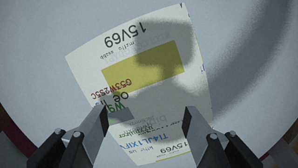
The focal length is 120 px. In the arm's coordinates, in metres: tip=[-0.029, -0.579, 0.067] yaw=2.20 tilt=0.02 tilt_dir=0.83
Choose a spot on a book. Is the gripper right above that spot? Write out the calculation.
Book: at (146, 81)
Where the gripper would land: (145, 96)
Offset right in the picture ≈ 0.001 m
Offset up in the picture ≈ 0.018 m
Picture right, in the arm's axes = (cos(yaw), sin(yaw)) = (cos(2.20), sin(2.20)) = (-0.589, 0.808)
Picture up, in the arm's axes = (-sin(yaw), cos(yaw)) = (-0.808, -0.589)
Move = offset right × picture right + offset up × picture up = 0.001 × (-0.589, 0.808) + 0.018 × (-0.808, -0.589) = (-0.015, -0.010) m
New position = tip + move = (-0.029, -0.579) + (-0.015, -0.010) = (-0.044, -0.589) m
Length of the move = √((-0.015)² + (-0.010)²) = 0.018 m
Lined up (within 0.02 m)? 0.018 < 0.02, so yes
